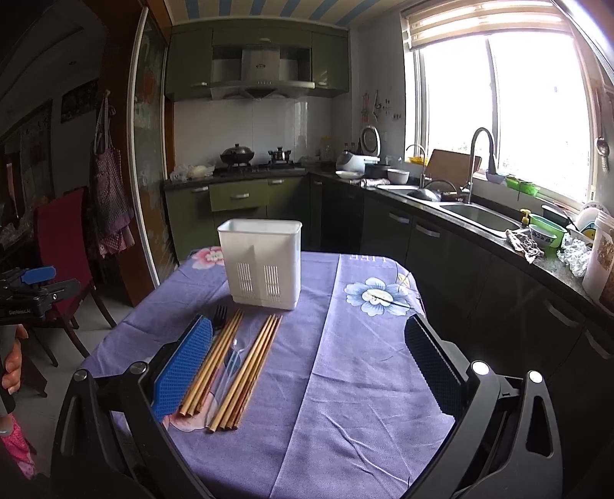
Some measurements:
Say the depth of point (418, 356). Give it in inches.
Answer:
~3.6 inches
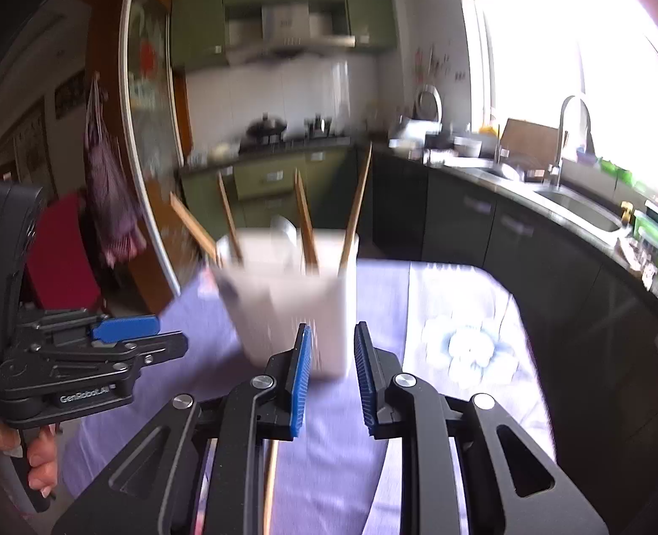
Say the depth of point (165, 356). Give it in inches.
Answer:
~5.5 inches
